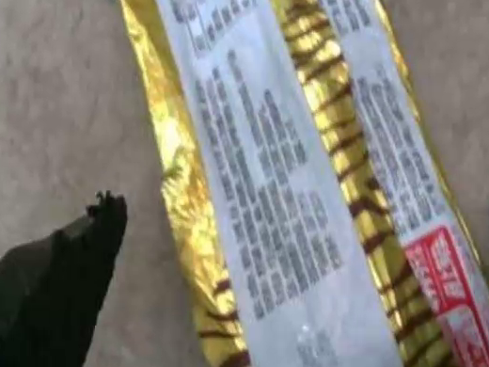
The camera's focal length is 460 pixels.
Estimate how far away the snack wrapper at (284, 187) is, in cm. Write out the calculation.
Real size ~ 7.1 cm
Endpoints: (173, 233), (420, 132)
Apparent size = sqrt((420 - 173)**2 + (233 - 132)**2) = 267 px
Depth = focal length * real size / apparent size = 460 * 7.1 / 267 = 12.2 cm
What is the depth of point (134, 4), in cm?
14.2
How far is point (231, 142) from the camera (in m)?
0.126
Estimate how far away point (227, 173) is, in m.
0.126
